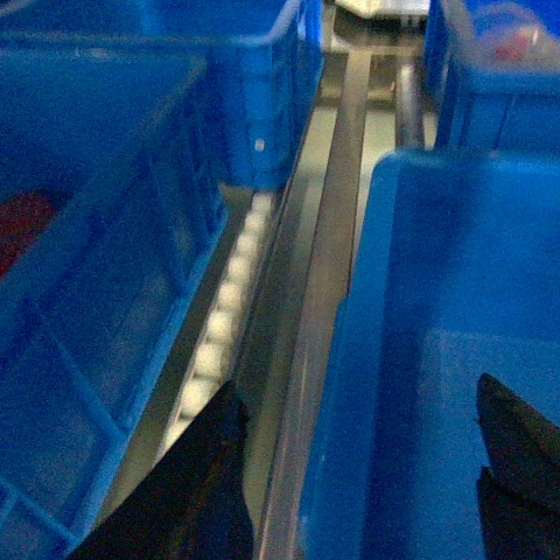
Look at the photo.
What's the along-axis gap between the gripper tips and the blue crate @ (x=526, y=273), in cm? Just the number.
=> 21.6
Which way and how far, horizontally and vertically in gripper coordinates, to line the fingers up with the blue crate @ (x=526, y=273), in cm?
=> 14.2 right, 8.9 down
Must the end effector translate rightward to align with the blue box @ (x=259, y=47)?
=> no
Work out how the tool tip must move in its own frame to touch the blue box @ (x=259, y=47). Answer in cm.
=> 5.7 left, 4.3 up, 40.6 forward
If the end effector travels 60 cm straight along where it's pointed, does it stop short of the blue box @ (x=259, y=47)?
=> no
